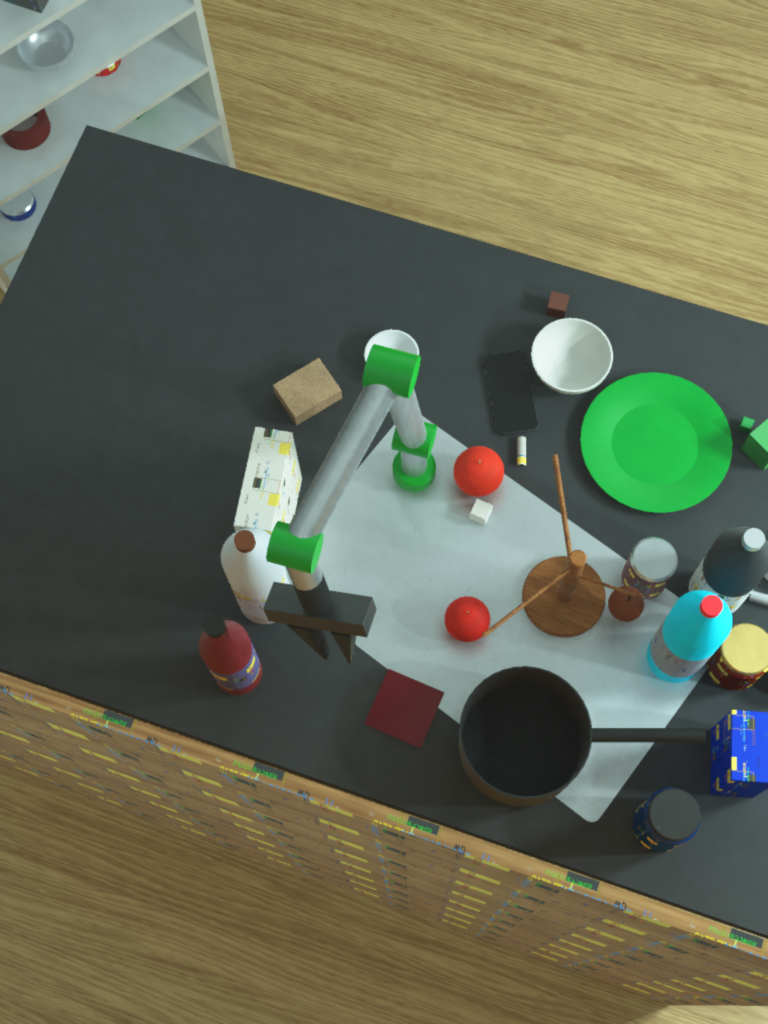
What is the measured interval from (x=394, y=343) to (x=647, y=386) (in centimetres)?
44.1

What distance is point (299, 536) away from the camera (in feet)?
5.930

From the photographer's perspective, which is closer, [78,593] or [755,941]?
[755,941]

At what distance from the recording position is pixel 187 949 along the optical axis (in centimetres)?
302.3

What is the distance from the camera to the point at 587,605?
7.580 ft

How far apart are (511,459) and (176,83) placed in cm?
137.4

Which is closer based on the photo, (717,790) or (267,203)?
(717,790)

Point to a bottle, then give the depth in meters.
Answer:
(732, 566), 2.078 meters

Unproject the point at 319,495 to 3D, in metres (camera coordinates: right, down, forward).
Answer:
(-0.081, -0.021, 1.796)

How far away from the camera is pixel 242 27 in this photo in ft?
12.421

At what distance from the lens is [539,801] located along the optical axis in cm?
218.0

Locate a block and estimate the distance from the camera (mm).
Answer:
(557, 305), 2468 mm

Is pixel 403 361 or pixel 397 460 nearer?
pixel 403 361

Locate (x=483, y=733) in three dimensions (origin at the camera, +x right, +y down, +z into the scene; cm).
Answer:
(15.7, 35.0, 225.6)

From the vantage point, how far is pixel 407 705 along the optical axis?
2274mm

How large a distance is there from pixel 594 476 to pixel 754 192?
5.052ft

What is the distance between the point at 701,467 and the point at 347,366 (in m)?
0.627

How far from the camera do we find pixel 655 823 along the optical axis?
2064 mm

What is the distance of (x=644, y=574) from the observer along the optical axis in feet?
7.302
